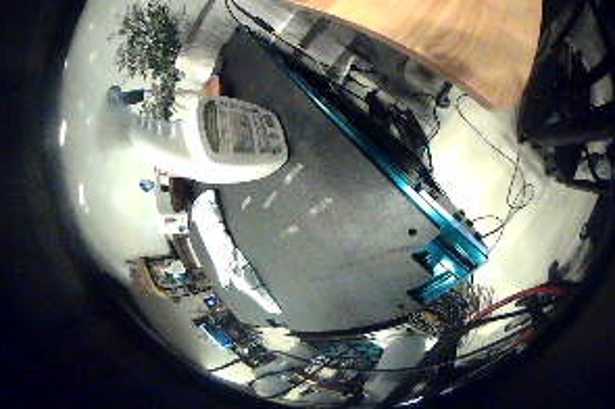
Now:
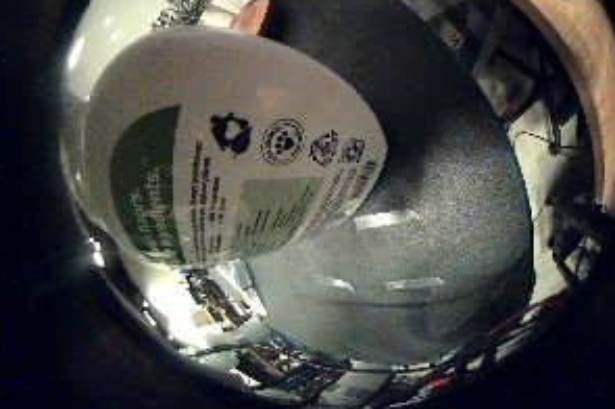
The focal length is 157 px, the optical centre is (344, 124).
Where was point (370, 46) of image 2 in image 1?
[270, 98]
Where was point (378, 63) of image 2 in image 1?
[274, 105]
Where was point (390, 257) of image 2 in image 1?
[302, 193]
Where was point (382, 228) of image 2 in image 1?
[293, 178]
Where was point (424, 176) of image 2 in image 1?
[298, 145]
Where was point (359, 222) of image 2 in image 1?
[285, 181]
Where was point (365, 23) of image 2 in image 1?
[267, 86]
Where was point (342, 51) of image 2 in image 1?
[261, 104]
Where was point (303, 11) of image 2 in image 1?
[241, 84]
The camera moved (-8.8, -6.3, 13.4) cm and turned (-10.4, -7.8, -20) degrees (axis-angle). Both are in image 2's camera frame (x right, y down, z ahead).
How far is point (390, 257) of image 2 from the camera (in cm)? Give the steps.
Match in image 1: (302, 193)
Lens distortion: too large to triangulate
Depth ≈ 9.2 cm
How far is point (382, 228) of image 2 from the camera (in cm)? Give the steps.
Match in image 1: (293, 178)
Lens distortion: too large to triangulate
Depth ≈ 10.1 cm
